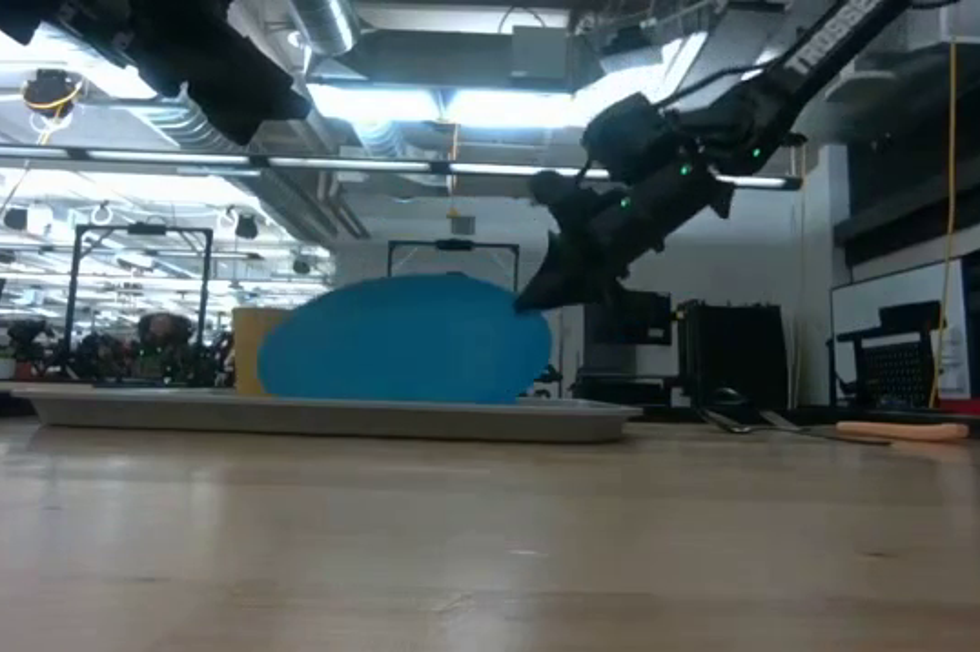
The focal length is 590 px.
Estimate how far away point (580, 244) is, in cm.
52.8
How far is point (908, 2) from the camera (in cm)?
48.8
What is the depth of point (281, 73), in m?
0.35
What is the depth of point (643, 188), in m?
0.54
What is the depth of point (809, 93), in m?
0.51
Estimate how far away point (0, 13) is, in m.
0.38
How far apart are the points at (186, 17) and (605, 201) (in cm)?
36.0
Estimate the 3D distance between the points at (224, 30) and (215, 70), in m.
0.02
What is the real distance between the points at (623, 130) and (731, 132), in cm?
10.0
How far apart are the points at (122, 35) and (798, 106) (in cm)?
50.7
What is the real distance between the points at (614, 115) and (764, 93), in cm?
13.1
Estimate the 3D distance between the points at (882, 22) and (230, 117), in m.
0.52
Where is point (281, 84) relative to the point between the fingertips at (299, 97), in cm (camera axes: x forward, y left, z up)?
-1.7, 0.5, 0.1
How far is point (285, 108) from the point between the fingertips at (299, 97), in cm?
1.9
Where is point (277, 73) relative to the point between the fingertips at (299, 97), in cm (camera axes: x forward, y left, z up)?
-1.7, 0.7, 0.7
